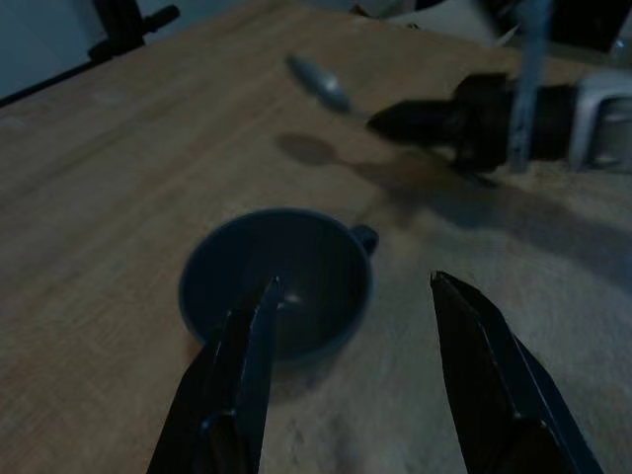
(1) Does point [310, 433] lie beyond 16 cm of the camera?
Solution: yes
(2) Looking at this photo, is point [109, 327] farther from the camera than point [26, 257]?
Solution: no
(3) How much distance separates the camera from point [236, 352] in cm?
Solution: Roughly 7.5 cm from the viewpoint.
(4) I wonder if point [78, 157] is further away from the camera than point [149, 389].
Solution: yes
(5) Is point [251, 73] nearer than 21 cm to the camera or not?
Solution: no
